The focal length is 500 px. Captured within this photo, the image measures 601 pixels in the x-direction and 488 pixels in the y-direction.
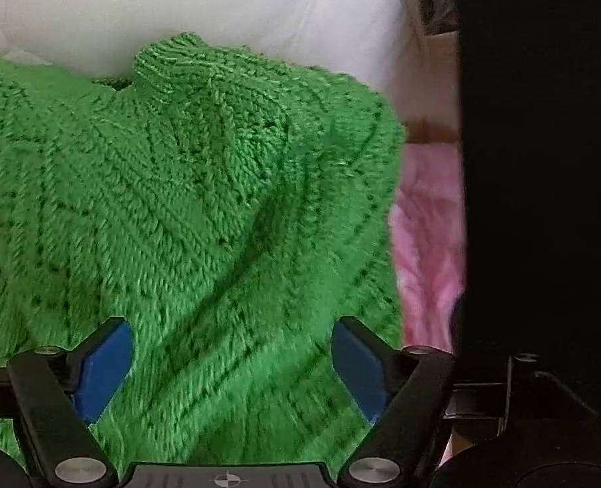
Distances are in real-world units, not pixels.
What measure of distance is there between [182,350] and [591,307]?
0.466 feet

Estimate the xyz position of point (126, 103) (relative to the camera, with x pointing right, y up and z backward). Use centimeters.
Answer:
(-6.9, 5.6, -18.7)

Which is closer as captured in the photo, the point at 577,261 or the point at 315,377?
the point at 577,261

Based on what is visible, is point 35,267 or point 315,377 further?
point 315,377

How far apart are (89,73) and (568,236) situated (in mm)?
242

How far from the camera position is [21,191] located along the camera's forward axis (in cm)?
16.2

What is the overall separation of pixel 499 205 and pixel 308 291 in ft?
0.257

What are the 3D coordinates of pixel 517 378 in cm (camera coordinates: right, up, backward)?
(4.2, -2.6, -8.7)

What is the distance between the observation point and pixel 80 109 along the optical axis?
17.9cm

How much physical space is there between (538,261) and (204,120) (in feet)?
0.423

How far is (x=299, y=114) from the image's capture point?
17.2 cm

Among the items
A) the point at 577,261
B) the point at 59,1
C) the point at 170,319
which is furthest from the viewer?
the point at 59,1

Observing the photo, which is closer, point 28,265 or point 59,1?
point 28,265

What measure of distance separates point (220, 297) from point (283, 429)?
0.186ft

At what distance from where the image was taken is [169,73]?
0.583 feet

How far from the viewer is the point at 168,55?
0.181 meters

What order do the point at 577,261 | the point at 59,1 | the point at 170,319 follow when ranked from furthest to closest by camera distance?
the point at 59,1 > the point at 170,319 > the point at 577,261

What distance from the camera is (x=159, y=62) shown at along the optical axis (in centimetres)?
18.1

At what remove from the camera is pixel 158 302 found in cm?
16.9

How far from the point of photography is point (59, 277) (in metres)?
0.160

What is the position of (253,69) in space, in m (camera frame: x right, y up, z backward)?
(-0.016, 0.063, -0.175)

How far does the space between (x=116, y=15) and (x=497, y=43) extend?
0.179 meters

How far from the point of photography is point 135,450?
178 millimetres
